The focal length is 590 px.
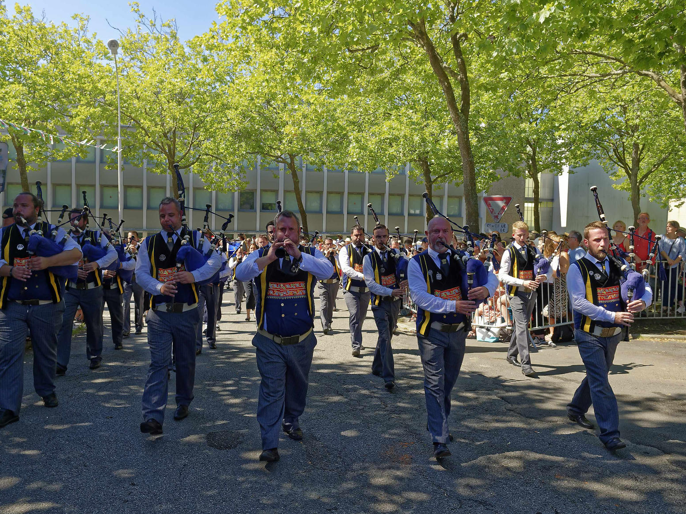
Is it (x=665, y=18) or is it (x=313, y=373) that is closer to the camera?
(x=313, y=373)

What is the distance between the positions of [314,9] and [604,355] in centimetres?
989

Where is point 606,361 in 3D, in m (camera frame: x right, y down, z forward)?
(2.35, 0.94, 5.31)

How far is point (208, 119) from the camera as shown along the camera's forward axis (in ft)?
86.0

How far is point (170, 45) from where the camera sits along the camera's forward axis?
1025 inches

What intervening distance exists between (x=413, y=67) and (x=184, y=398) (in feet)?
40.0

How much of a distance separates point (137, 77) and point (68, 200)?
1311 cm

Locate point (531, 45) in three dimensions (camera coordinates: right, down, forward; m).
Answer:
(3.20, -3.61, 10.09)

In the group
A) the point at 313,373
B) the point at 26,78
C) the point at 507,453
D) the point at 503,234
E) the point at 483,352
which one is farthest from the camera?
the point at 503,234

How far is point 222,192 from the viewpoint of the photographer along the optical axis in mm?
35267

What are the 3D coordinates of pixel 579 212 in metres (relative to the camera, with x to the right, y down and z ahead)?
(18.57, -3.52, 46.73)

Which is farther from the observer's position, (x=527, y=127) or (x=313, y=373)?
(x=527, y=127)

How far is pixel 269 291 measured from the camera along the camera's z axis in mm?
4868

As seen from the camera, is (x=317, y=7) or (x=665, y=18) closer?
(x=665, y=18)

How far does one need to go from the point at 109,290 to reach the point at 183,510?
5743 millimetres

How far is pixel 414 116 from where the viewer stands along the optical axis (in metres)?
26.2

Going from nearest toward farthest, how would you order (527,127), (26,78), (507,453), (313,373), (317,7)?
(507,453) → (313,373) → (317,7) → (26,78) → (527,127)

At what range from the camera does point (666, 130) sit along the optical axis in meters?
27.1

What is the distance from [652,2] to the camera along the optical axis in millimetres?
10420

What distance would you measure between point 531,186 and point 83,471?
49714 millimetres

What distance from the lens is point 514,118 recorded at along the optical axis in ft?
57.4

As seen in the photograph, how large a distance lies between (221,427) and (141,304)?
618cm

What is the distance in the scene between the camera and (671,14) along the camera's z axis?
971 centimetres
